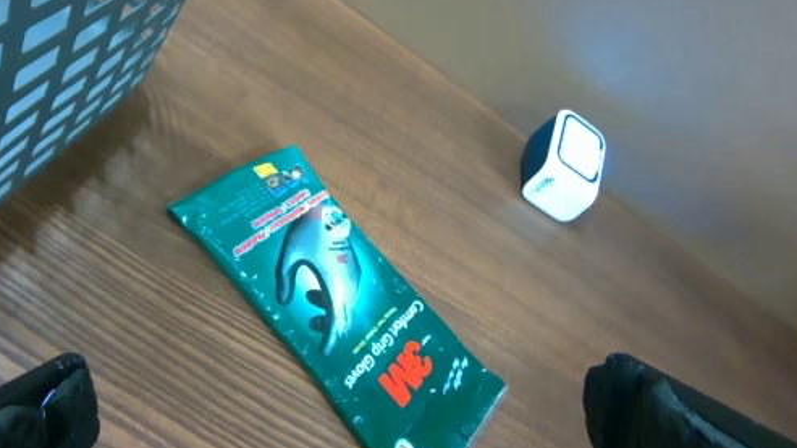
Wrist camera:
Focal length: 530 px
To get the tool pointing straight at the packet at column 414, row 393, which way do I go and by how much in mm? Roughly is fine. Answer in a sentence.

Go 51 millimeters right and 250 millimeters down.

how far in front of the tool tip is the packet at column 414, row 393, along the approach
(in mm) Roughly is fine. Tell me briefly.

Approx. 231 millimeters.

